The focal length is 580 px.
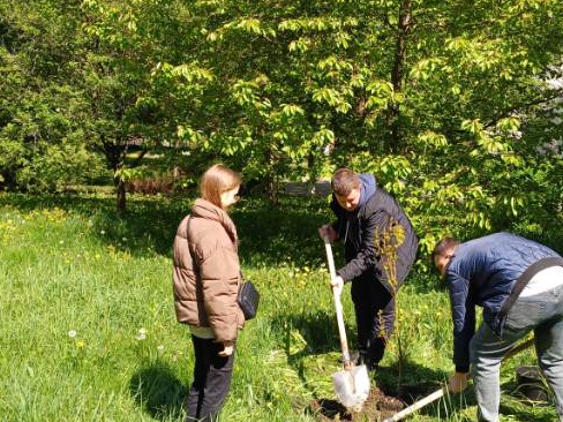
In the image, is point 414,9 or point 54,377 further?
point 414,9

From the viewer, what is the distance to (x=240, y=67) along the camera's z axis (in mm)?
7925

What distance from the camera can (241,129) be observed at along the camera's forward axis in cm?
730

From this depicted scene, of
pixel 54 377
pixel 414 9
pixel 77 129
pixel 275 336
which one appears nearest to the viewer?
pixel 54 377

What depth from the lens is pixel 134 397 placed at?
382 centimetres

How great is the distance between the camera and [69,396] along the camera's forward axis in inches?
144

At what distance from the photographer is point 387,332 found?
4669 millimetres

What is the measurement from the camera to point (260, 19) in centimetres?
745

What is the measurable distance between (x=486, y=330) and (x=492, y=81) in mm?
4614

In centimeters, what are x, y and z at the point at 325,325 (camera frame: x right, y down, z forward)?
(45, 114, 569)

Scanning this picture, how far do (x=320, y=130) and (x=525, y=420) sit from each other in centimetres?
408

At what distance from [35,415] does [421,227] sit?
4.73m

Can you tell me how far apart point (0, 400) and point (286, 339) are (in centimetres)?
231

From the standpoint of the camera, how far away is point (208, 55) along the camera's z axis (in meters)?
8.04

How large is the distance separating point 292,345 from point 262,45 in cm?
442

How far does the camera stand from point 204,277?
3.14 m

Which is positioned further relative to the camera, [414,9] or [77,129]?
[77,129]

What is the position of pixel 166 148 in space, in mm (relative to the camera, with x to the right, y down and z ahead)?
(-1842, -1015, 9720)

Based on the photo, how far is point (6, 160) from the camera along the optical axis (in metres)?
11.7

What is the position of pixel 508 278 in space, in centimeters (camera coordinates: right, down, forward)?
(131, 39, 322)

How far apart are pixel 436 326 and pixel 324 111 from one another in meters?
3.38

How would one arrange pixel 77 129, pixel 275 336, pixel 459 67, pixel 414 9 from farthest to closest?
pixel 77 129
pixel 414 9
pixel 459 67
pixel 275 336

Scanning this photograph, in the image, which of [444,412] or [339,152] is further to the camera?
[339,152]
